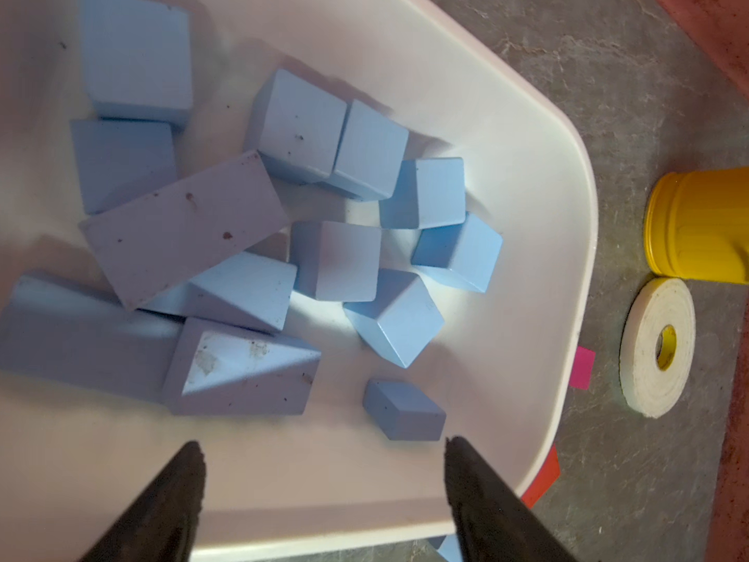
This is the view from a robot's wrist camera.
real length of the small blue block? -> 40 millimeters
Can you estimate how far the small blue block at (404, 410) is from the white tray at (581, 250)? -> 108 millimeters
How much distance separates the camera from the white tray? -> 165 millimeters
Tell me the distance from the viewpoint to the small blue block. -> 164 millimeters
